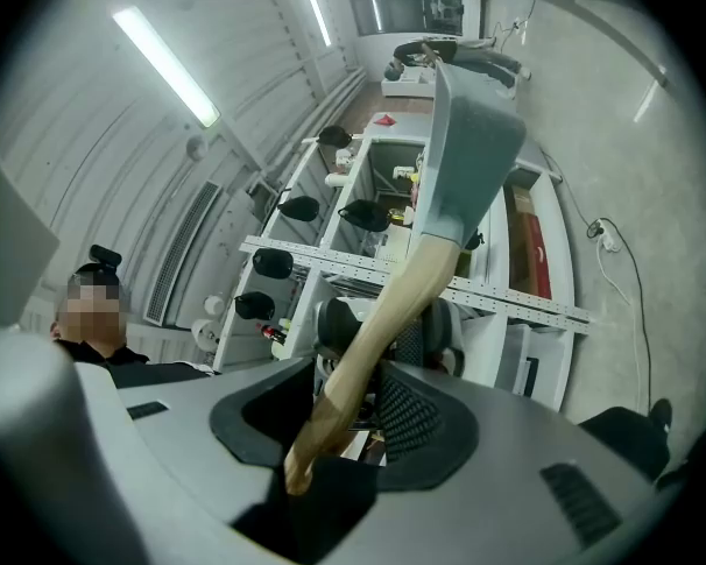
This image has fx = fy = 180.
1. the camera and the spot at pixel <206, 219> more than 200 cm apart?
no
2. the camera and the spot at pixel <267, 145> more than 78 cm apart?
yes
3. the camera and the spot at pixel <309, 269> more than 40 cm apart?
yes
